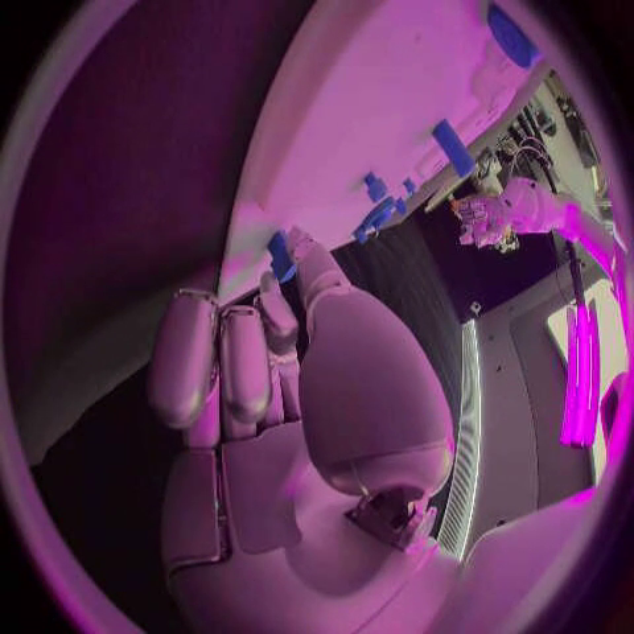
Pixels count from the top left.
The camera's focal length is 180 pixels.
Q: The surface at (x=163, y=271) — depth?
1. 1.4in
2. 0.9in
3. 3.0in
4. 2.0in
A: 3
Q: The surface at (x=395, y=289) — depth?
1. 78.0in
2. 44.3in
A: 2
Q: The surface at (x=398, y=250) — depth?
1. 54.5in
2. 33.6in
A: 1
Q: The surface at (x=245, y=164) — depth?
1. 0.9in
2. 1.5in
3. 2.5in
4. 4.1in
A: 3
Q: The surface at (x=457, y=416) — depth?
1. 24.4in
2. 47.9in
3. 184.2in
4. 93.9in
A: 2
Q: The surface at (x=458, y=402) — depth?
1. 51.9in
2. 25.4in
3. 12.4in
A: 1
